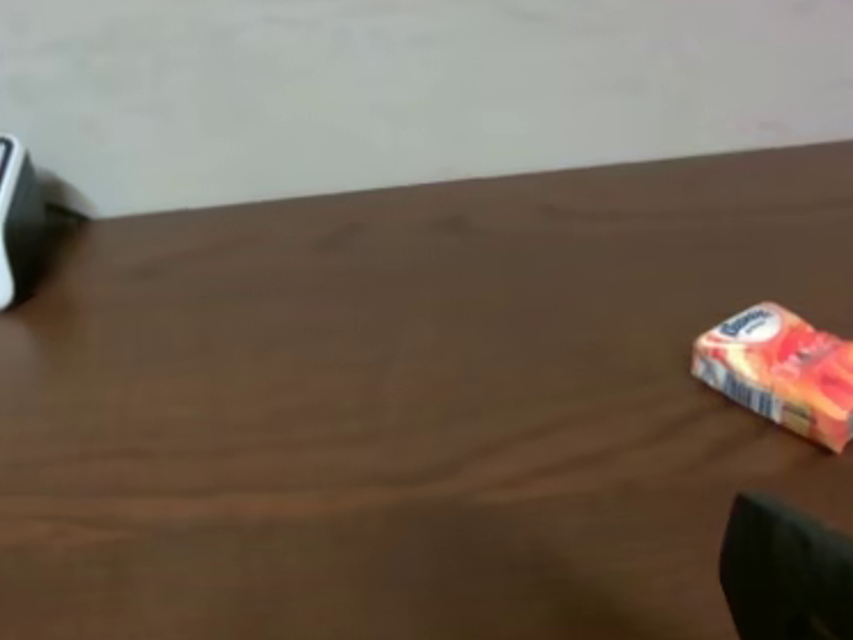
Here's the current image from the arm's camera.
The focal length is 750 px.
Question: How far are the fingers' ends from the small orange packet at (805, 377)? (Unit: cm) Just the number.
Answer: 32.1

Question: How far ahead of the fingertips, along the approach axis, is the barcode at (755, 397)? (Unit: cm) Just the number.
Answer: 22.8

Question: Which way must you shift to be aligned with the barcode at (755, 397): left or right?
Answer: right

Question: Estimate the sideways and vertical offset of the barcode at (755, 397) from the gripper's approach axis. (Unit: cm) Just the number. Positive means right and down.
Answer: (20.0, 11.4)

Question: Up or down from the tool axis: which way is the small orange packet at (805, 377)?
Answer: down

